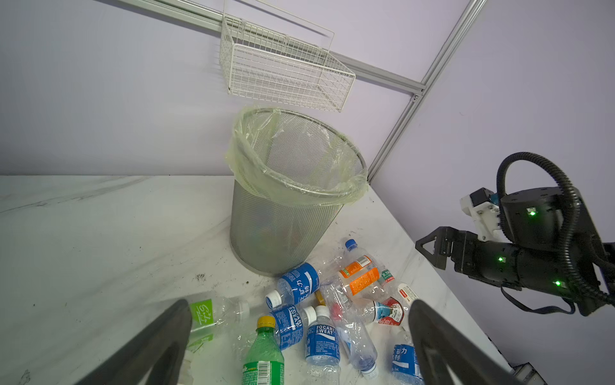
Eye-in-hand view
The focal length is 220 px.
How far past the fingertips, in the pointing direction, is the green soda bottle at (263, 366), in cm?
10.7
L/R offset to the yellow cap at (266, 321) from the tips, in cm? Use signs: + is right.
-5.7
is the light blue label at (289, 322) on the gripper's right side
no
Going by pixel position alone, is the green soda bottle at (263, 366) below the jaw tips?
yes
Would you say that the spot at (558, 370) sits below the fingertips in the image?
yes
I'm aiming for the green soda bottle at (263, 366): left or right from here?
left
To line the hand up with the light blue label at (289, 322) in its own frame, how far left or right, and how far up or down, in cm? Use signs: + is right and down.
(-2.0, 29.3)
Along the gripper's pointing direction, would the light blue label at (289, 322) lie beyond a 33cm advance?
no
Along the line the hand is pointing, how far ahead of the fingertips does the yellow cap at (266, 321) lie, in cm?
16.7
